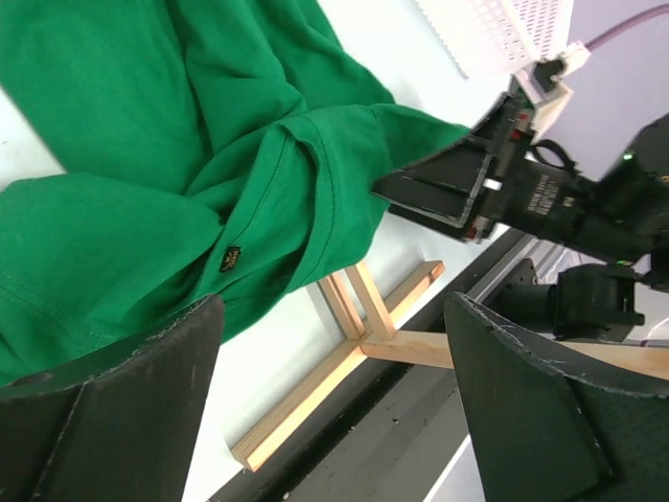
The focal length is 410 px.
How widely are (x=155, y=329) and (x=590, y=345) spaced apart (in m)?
0.227

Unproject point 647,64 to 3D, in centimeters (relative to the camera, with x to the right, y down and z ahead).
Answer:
(45.7, -28.0, 59.8)

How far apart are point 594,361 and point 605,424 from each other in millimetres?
29

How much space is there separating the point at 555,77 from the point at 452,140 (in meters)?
0.124

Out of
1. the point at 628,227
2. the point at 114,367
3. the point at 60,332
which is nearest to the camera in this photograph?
the point at 114,367

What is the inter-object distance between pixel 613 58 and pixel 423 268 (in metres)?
0.495

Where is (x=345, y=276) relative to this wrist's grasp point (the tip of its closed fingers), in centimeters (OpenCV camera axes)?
(0.8, 0.2, 20.9)

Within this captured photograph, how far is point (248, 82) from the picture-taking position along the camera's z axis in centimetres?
26.8

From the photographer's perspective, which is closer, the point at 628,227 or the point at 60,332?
the point at 60,332

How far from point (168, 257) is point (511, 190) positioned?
247 millimetres

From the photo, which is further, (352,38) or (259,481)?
(352,38)

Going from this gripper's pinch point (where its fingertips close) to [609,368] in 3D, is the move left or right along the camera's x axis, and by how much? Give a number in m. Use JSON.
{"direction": "right", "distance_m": 0.056}

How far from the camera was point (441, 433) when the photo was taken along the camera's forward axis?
0.431 metres

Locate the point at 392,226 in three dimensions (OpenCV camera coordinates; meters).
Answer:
(0.056, -0.029, 0.420)

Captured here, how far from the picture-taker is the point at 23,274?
18.7 centimetres

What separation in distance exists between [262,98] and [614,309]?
40.6 centimetres

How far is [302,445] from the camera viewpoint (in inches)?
12.80

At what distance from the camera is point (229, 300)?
0.855 feet

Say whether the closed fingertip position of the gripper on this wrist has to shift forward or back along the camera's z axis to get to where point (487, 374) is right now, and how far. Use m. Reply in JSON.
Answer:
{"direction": "back", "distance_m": 0.041}

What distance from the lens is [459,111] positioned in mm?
532

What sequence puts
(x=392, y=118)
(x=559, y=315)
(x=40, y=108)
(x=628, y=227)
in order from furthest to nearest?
1. (x=559, y=315)
2. (x=392, y=118)
3. (x=628, y=227)
4. (x=40, y=108)

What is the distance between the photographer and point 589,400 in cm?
6.5

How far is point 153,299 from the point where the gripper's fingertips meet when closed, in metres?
0.119

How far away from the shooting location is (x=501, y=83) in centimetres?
62.2

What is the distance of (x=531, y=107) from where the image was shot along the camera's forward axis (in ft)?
1.114

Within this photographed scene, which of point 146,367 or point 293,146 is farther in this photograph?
point 293,146

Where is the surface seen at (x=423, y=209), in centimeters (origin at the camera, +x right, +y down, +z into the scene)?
(6.4, -3.4, 30.7)
